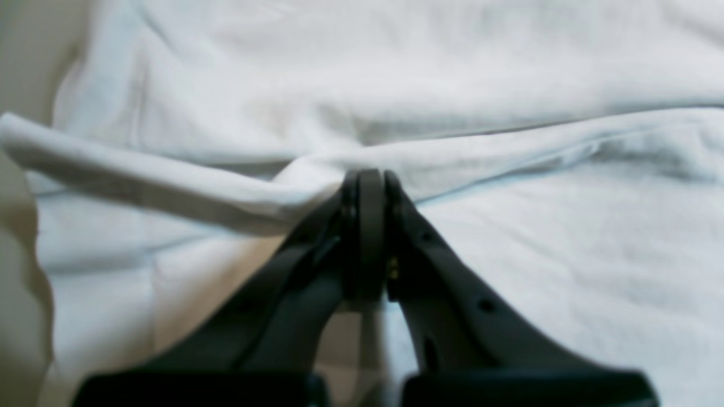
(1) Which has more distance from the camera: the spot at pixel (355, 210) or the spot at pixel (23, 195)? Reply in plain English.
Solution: For the spot at pixel (23, 195) versus the spot at pixel (355, 210), the deeper object is the spot at pixel (23, 195).
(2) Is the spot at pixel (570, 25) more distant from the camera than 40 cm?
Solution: no
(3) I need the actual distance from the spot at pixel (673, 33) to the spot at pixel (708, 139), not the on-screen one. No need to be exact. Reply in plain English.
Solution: A string stretched from the spot at pixel (673, 33) to the spot at pixel (708, 139) would measure 6 cm.
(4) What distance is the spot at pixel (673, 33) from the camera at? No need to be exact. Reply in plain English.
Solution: Seen from the camera, the spot at pixel (673, 33) lies at a depth of 14 cm.
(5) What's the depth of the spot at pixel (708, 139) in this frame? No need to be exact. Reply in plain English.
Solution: From the viewpoint of this photo, the spot at pixel (708, 139) is 12 cm away.
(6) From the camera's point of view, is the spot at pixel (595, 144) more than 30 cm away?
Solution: no
